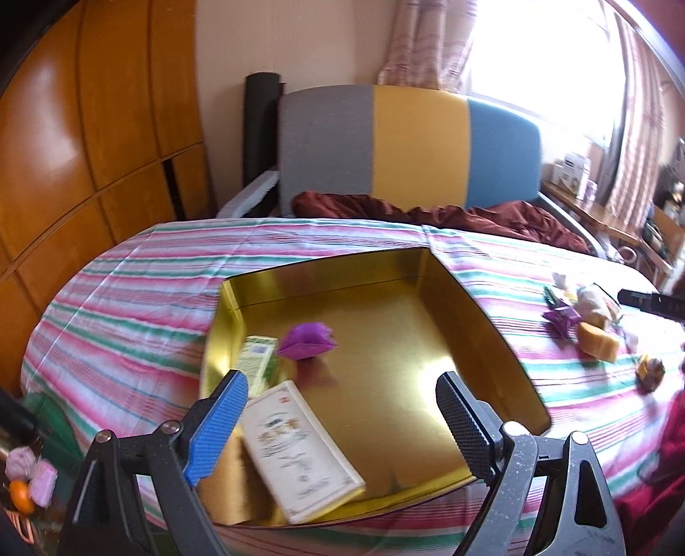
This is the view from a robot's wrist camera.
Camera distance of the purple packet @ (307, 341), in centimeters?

24.8 centimeters.

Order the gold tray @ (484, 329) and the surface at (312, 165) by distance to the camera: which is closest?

The gold tray @ (484, 329).

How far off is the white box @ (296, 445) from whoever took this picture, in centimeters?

15.3 centimeters.

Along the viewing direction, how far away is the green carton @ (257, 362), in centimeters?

23.4 centimeters.

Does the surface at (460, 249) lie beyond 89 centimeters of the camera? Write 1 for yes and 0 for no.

0

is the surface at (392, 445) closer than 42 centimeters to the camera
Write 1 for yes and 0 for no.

1

